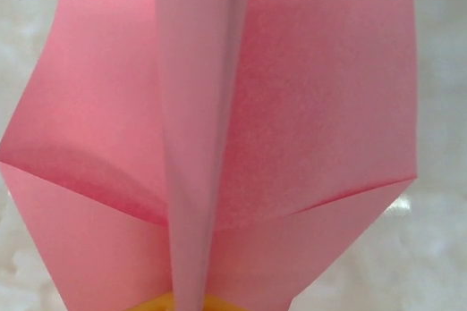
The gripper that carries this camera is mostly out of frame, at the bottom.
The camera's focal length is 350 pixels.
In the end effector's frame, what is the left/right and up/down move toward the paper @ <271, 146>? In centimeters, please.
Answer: Right 2.8 cm; up 3.1 cm.
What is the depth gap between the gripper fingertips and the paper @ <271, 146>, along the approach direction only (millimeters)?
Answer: 39 mm.
